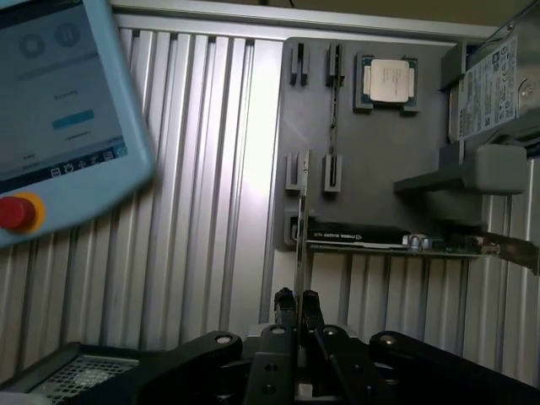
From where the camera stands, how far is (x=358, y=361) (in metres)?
0.087

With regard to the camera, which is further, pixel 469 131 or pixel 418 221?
pixel 418 221

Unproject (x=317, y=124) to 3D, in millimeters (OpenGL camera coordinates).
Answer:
(48, 81, -330)

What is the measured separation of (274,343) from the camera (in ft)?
0.327

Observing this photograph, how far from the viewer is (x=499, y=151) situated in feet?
0.628

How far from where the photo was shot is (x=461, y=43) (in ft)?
0.975

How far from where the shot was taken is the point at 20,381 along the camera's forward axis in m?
0.251

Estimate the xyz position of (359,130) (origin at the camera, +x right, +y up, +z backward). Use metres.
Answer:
(0.090, 0.075, -0.329)

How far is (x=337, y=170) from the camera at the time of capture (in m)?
0.309

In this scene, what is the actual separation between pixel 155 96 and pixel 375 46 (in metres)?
0.229

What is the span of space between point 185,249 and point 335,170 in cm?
16.6

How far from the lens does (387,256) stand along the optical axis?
13.22 inches

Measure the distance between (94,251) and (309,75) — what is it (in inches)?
11.02

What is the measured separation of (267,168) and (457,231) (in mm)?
185

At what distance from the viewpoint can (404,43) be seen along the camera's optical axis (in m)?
0.333
